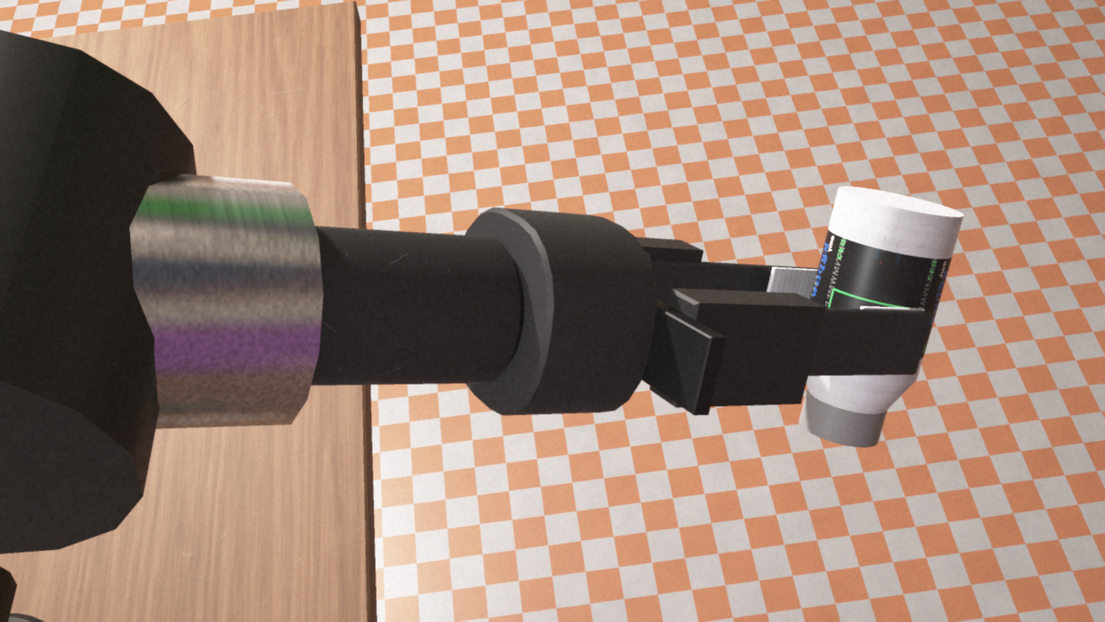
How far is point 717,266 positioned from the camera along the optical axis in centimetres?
39.4

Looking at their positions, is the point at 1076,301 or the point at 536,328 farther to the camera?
the point at 1076,301

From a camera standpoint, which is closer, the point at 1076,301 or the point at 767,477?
the point at 767,477

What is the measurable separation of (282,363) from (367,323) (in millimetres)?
27

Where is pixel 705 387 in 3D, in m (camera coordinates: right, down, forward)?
(0.042, 0.021, 0.302)

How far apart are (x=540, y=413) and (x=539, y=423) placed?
4.818ft

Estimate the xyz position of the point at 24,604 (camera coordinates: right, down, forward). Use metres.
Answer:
(-0.357, 0.198, 0.747)

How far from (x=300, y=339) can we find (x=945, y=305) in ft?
5.81

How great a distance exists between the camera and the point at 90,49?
1093 mm

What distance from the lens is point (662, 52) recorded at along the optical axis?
2300mm

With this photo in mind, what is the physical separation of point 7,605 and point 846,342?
1.706ft

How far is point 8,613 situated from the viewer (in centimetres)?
64.1

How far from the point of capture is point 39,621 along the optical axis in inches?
27.73

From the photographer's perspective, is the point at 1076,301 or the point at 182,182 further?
the point at 1076,301

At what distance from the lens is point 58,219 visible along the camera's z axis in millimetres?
232

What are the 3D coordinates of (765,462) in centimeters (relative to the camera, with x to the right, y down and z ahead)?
(33.0, 23.5, 171.9)

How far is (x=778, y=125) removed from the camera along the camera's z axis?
215.5cm

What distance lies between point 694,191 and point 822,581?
0.78 metres

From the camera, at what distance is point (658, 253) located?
0.38 metres

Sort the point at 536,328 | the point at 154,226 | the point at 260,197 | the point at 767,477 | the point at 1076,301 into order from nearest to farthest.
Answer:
the point at 154,226
the point at 260,197
the point at 536,328
the point at 767,477
the point at 1076,301

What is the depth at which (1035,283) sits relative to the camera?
6.221 ft

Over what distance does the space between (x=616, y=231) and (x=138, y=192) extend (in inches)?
5.31

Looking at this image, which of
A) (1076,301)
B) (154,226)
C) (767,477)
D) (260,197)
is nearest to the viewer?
(154,226)
